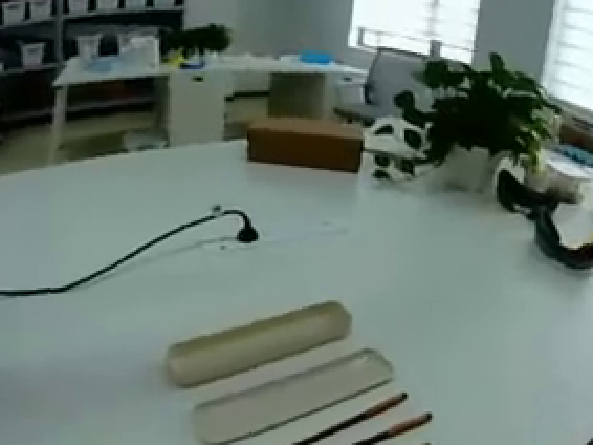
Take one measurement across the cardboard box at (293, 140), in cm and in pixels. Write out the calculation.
Physical span ≈ 30.2 cm
Opposite edges: (247, 135), (362, 149)
Apparent span = sqrt((362 - 247)^2 + (149 - 135)^2) = 116 px
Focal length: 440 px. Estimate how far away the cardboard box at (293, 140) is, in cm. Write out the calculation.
Depth = focal length * physical span / apparent span = 440 * 30.2 / 116 = 114.6 cm
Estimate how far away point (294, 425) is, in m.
0.446
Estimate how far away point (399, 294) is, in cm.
67.4
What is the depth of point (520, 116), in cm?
103.0
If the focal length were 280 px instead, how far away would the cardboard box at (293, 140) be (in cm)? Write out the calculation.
Depth = focal length * physical span / apparent span = 280 * 30.2 / 116 = 72.9 cm
